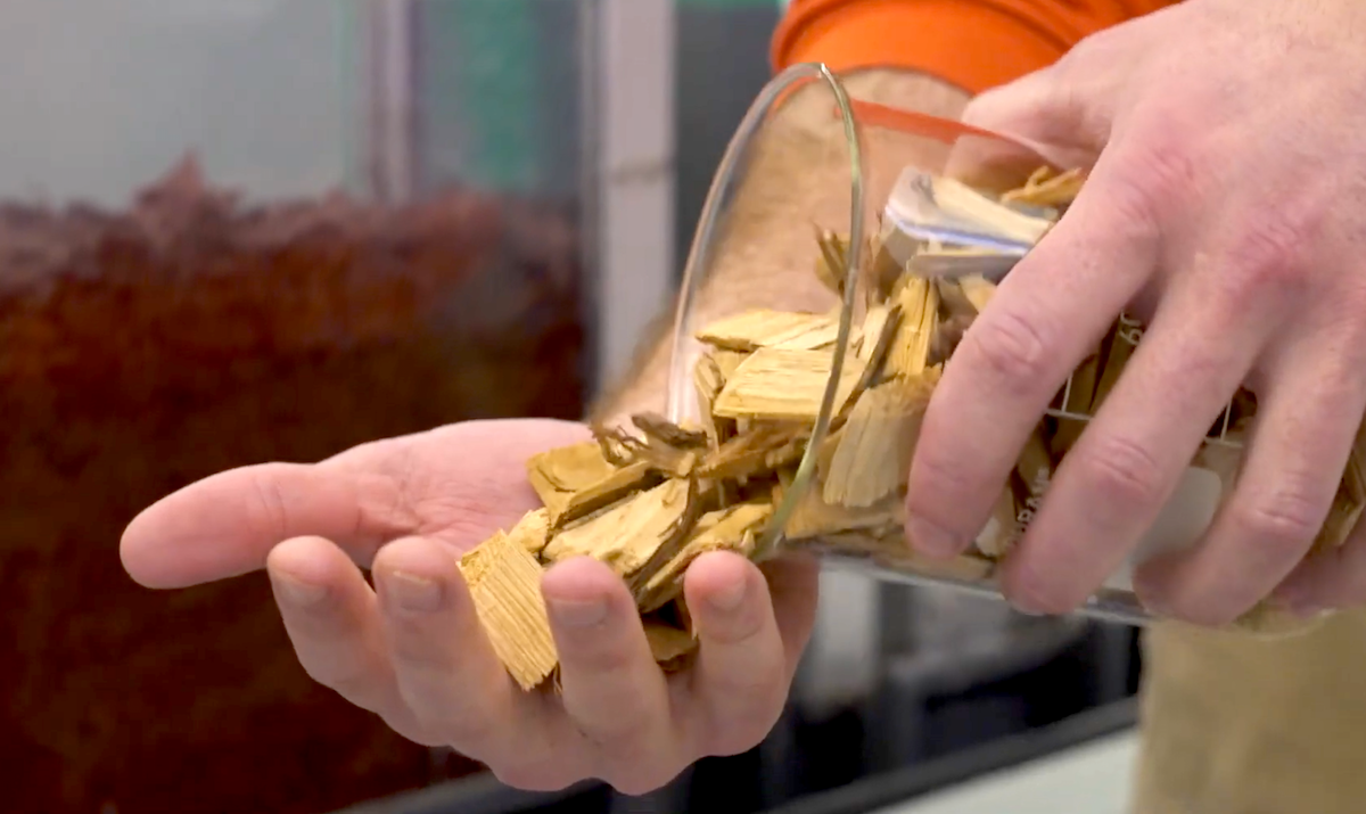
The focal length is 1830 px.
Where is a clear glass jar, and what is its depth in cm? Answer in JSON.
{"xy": [910, 223], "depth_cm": 37.3}
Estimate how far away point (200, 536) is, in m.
0.423
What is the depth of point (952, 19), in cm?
52.2
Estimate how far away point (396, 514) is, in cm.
46.7
